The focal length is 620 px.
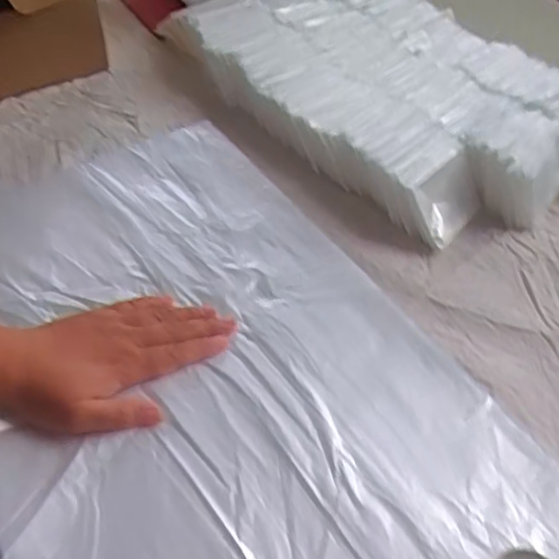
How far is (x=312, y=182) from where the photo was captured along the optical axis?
611mm

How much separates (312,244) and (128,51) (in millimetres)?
360

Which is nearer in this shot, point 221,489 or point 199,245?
point 221,489

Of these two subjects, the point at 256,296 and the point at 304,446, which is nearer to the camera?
the point at 304,446

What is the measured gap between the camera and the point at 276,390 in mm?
428

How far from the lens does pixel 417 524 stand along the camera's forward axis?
1.210 feet

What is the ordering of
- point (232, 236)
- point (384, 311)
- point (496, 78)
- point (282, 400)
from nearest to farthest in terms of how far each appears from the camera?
point (282, 400) → point (384, 311) → point (232, 236) → point (496, 78)

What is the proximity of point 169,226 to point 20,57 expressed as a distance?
0.308 meters

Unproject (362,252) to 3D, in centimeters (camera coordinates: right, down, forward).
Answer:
(7.2, -2.3, 53.4)

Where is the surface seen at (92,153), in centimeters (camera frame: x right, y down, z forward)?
(-16.8, -11.4, 57.2)

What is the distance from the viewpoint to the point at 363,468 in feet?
1.282

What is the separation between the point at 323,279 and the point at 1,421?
0.247m

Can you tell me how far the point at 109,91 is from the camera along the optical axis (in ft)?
2.180

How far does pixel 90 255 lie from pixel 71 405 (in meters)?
0.143

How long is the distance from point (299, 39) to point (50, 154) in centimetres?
27.4

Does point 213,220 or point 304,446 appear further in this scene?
point 213,220

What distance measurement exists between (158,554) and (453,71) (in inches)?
20.34

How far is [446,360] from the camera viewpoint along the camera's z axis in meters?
0.452

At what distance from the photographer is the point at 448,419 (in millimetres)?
414

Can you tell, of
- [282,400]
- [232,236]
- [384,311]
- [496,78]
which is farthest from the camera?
[496,78]

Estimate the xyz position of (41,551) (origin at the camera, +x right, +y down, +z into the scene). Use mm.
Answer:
(-132, 151, 351)

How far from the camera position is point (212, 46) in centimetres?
65.1

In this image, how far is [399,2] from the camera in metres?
0.715
